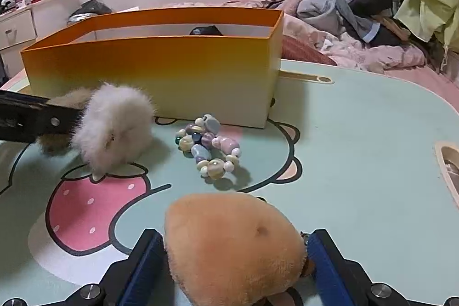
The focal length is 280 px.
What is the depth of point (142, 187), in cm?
15.6
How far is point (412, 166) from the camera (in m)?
0.168
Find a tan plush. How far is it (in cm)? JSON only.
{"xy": [235, 252], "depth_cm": 9.3}
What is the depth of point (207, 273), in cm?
8.9
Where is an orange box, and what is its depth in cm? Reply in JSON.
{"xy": [225, 76], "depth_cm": 17.7}
